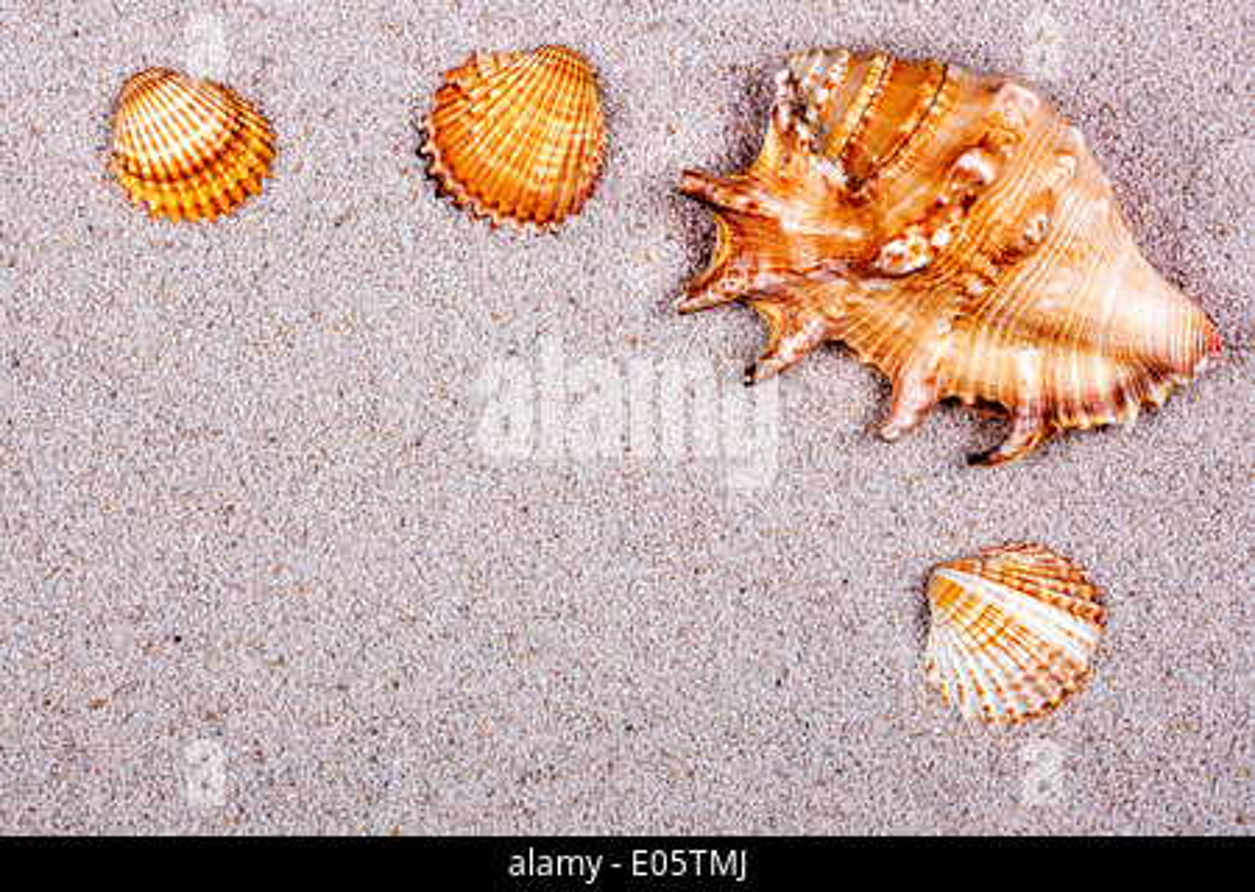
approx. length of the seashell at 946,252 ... 106 millimeters
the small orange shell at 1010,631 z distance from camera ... 272 millimeters
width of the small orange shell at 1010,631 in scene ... 38 millimeters
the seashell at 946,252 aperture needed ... 73 millimeters
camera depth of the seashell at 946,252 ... 246 millimeters
